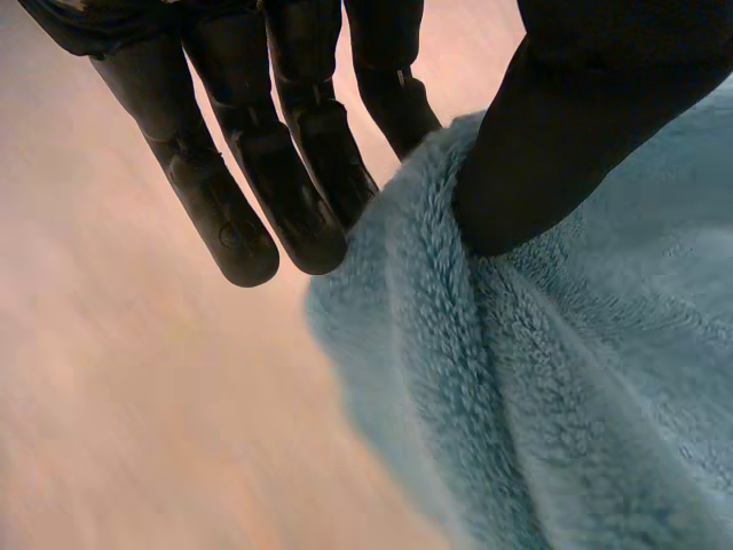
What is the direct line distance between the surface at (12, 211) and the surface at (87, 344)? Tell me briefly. Estimated: 16.8 cm.
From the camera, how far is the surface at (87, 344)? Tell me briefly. 39.4 cm or so.
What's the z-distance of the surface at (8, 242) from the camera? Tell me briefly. Its depth is about 43.4 cm.
